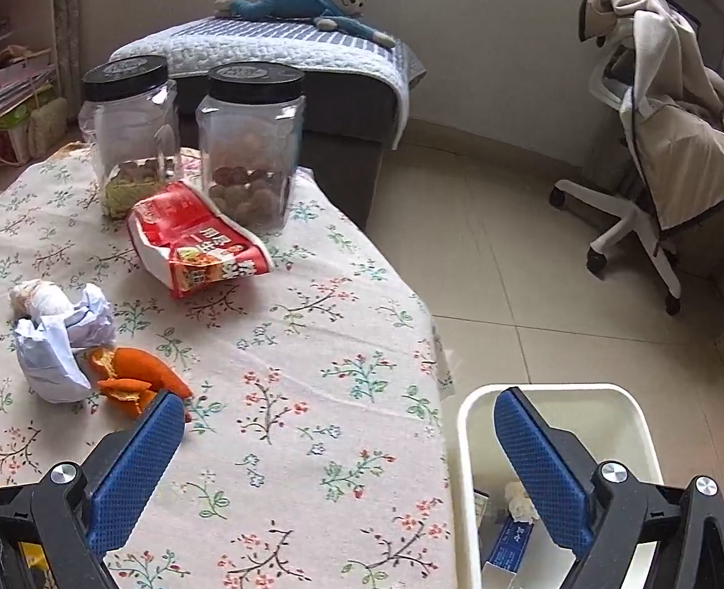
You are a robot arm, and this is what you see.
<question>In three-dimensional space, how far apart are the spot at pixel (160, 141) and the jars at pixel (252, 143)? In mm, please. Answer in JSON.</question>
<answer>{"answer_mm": 107}</answer>
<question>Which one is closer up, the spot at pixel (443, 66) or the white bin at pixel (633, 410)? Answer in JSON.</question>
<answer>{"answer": "white bin at pixel (633, 410)"}</answer>
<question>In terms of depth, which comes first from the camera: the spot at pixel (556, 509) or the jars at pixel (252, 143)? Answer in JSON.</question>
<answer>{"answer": "spot at pixel (556, 509)"}</answer>
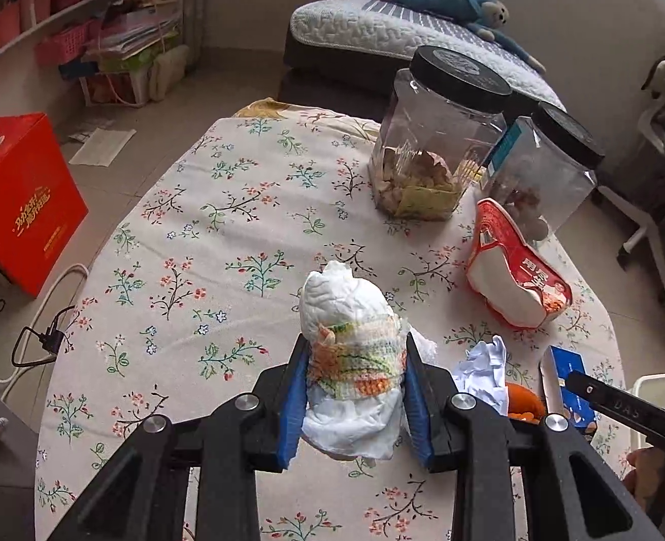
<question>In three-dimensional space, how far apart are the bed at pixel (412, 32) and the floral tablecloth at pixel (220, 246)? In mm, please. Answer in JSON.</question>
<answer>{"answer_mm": 483}</answer>
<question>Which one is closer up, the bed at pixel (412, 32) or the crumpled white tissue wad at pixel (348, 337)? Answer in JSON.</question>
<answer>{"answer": "crumpled white tissue wad"}</answer>
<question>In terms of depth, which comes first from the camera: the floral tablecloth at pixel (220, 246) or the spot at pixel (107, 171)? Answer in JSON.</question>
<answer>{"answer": "floral tablecloth at pixel (220, 246)"}</answer>
